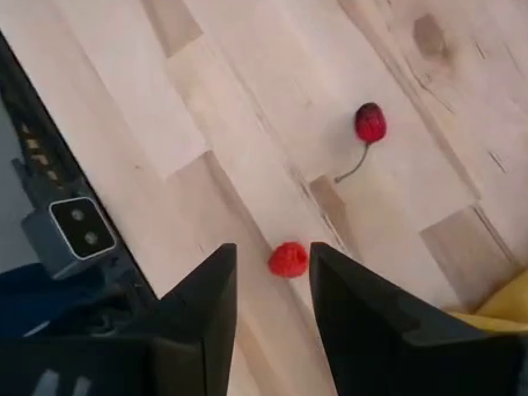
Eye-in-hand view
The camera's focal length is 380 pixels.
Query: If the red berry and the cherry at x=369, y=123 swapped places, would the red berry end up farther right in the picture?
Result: yes
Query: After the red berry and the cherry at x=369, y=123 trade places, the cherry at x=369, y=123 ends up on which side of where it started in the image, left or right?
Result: left
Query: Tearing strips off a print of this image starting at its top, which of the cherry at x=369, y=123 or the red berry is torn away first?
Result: the cherry
